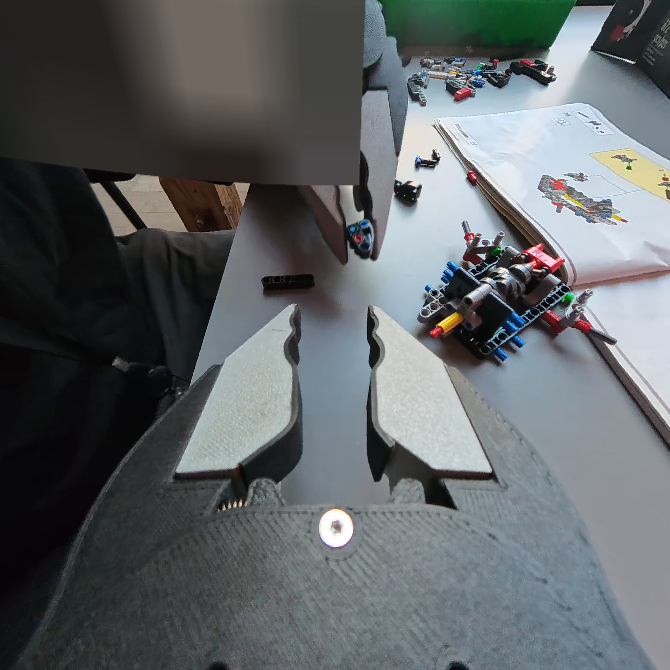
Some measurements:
The z-distance from the camera to the surface at <379, 118> is 18 centimeters.
Looking at the surface at <453, 53> and the surface at <639, 405>, the camera sits closer to the surface at <639, 405>.
In camera coordinates, the surface at <638, 380> has a depth of 17 centimeters.
The surface at <292, 525> sits 5 centimeters from the camera.
The distance between the lens and the surface at <440, 115> is 35 centimeters.
The estimated depth of the surface at <202, 287> from the camera is 37 centimeters.
